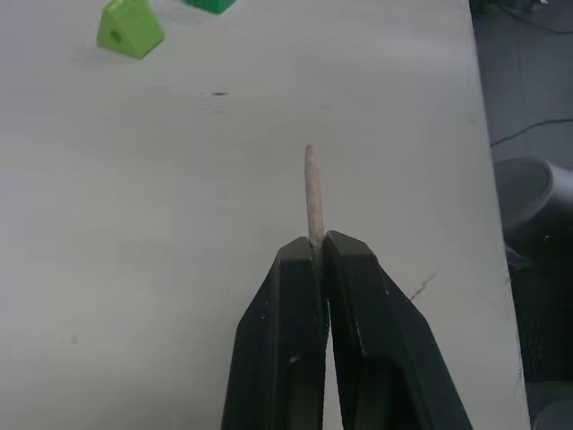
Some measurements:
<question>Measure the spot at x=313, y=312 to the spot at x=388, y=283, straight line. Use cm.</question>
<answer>1.7 centimetres</answer>
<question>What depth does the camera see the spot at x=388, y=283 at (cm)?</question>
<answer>7.1 centimetres</answer>
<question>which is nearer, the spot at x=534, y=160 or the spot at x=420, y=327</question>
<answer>The spot at x=420, y=327</answer>
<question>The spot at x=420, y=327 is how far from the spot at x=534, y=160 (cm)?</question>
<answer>39.4 centimetres</answer>
